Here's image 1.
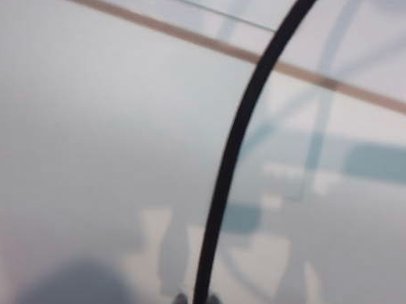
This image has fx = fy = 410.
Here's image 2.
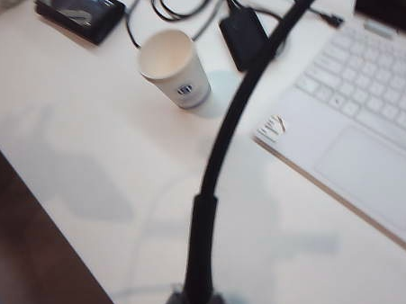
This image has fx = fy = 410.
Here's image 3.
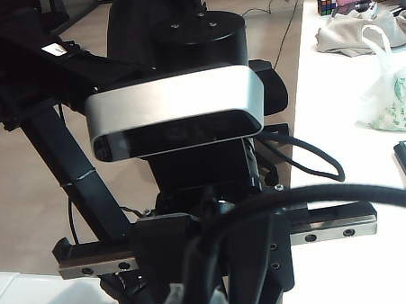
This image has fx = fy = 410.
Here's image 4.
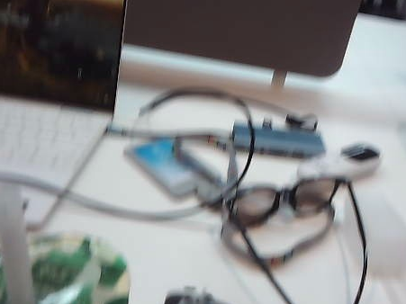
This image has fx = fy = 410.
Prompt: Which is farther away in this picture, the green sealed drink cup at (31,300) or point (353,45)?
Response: point (353,45)

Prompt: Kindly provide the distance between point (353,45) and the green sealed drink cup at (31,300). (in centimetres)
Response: 102.5 cm

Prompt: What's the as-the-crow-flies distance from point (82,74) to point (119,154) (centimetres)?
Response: 13.1 cm

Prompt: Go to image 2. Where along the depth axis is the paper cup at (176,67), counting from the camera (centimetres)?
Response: 50.0 cm

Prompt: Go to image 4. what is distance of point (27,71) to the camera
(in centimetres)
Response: 54.3 cm

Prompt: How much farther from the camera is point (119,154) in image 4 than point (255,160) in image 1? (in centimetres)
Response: 34.4 cm

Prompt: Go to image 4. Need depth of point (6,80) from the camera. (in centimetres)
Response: 54.7 cm

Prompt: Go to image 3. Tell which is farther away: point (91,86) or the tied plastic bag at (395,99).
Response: the tied plastic bag at (395,99)

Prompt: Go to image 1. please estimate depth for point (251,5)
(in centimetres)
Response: 11.4 cm

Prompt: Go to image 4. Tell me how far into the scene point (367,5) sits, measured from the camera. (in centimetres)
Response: 318.5 cm

